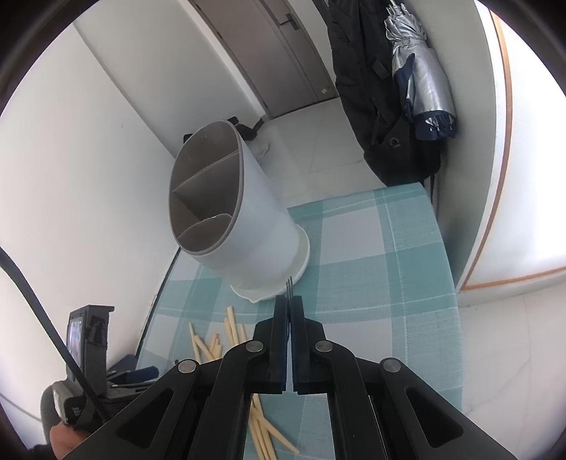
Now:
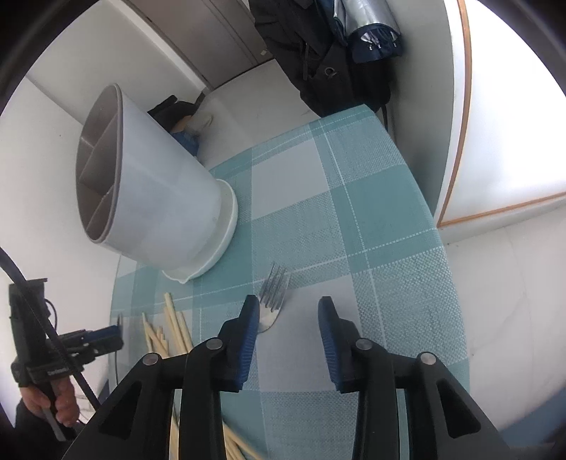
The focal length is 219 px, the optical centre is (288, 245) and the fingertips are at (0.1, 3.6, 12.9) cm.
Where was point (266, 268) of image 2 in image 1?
[328, 303]
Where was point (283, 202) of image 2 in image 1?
[348, 256]
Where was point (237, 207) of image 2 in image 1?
[309, 250]
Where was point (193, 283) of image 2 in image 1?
[260, 303]
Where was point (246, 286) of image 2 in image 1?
[310, 314]
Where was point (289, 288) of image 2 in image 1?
[344, 321]
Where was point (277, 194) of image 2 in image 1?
[344, 248]
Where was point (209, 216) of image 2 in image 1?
[290, 255]
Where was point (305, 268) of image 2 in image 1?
[359, 308]
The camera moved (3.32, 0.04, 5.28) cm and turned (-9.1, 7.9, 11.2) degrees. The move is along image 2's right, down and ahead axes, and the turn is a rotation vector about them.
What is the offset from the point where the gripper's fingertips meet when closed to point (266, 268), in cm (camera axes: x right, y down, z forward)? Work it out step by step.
In image 1: (328, 303)
Lens distortion: small
Without the rotation = (328, 303) rotated by (9.1, -7.9, -11.2) degrees = (304, 261)
Shift in x = 304 - 266 = 38 px
Pixels from centre = 304 - 288 = 16 px
Depth = (focal length * move right - pixels from centre * move ahead) / shift = (219 * 3.32 - 16 * 5.28) / 38 = (727.08 - 84.48) / 38 = 642.6 / 38 = 16.9 cm
Right of the camera = (x - centre x) * depth / focal length = (266 - 288) * 16.9 / 219 = -1.7 cm
Down from the camera = (y - centre y) * depth / focal length = (268 - 245) * 16.9 / 219 = 1.8 cm
Offset = (right, down, depth) - fingertips = (-1.7, 1.8, 16.9) - (0.1, 3.6, 12.9) = (-1.8, -1.8, 4.0) cm
Would closing now pinch that exact spot? no
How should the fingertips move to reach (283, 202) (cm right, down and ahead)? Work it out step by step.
In image 1: (348, 256)
Lens distortion: small
Without the rotation = (348, 256) rotated by (9.1, -7.9, -11.2) degrees = (315, 213)
Shift in x = 315 - 283 = 32 px
Pixels from centre = 315 - 288 = 27 px
Depth = (focal length * move right - pixels from centre * move ahead) / shift = (219 * 3.32 - 27 * 5.28) / 32 = (727.08 - 142.56) / 32 = 584.52 / 32 = 18.3 cm
Right of the camera = (x - centre x) * depth / focal length = (283 - 288) * 18.3 / 219 = -0.4 cm
Down from the camera = (y - centre y) * depth / focal length = (202 - 245) * 18.3 / 219 = -3.6 cm
Offset = (right, down, depth) - fingertips = (-0.4, -3.6, 18.3) - (0.1, 3.6, 12.9) = (-0.5, -7.2, 5.4) cm
Would closing now pinch that exact spot? no
